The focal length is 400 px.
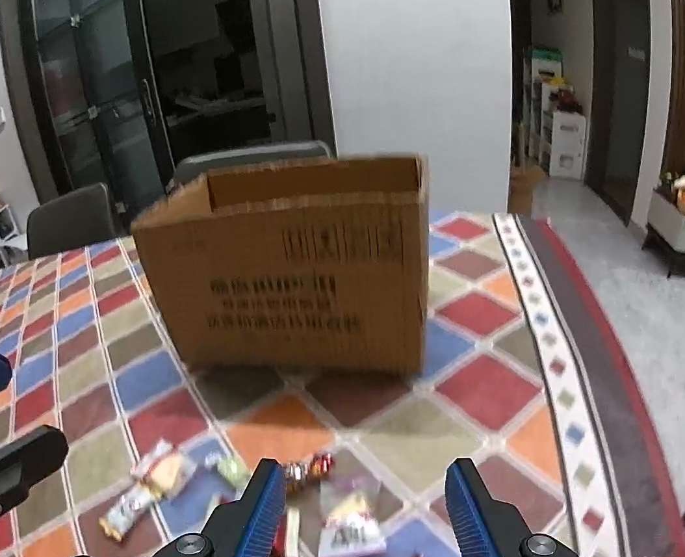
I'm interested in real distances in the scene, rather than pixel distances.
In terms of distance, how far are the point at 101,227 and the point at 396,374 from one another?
0.851 metres

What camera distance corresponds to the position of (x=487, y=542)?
6.8 cm

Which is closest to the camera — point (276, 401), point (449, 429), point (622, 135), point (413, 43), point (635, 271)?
point (449, 429)

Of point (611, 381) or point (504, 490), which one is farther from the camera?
point (611, 381)

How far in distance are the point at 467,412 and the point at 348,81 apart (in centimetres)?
120.7

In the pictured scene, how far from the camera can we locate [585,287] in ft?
1.299

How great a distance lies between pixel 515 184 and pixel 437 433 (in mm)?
1661

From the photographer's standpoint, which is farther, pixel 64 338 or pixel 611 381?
pixel 64 338

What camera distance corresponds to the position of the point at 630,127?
2.163 meters

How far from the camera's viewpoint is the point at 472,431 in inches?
10.46

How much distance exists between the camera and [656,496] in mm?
182

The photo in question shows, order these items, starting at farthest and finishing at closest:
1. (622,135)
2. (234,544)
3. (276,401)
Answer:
(622,135) > (276,401) > (234,544)

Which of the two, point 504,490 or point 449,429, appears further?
point 449,429

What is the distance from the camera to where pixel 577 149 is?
9.478 feet

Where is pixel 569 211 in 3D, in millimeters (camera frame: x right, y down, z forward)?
(1524, -525, 2413)

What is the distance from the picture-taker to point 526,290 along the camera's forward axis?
0.414 metres

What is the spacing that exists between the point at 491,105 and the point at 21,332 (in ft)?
4.490

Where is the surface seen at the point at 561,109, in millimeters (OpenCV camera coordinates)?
(1798, -1545, 2859)

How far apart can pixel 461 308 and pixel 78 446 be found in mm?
405

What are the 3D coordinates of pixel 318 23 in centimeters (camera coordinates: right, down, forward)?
(-9.0, -84.7, 112.0)

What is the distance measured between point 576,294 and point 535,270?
6.8 centimetres

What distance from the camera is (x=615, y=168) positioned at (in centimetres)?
249.4

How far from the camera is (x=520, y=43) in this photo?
11.120ft
